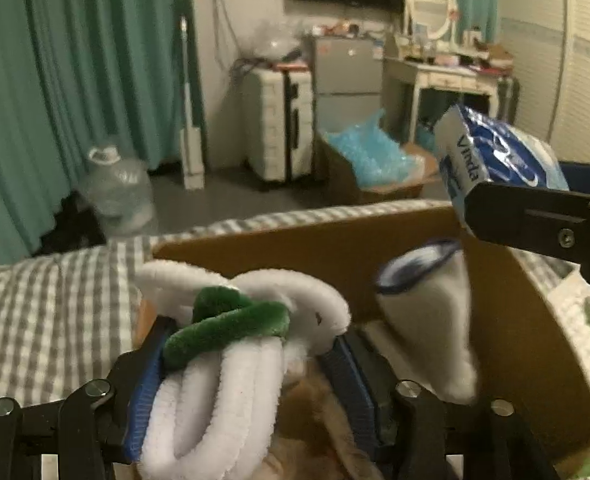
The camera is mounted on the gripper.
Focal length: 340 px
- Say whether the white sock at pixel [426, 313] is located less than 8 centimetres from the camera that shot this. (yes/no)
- no
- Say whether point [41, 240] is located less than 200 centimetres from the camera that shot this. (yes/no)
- yes
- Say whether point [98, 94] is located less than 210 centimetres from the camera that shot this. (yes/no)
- yes
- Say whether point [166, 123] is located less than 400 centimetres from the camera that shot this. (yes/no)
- yes
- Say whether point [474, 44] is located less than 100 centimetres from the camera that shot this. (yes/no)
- no
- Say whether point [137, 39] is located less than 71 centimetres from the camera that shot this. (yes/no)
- no
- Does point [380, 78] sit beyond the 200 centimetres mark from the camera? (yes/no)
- no
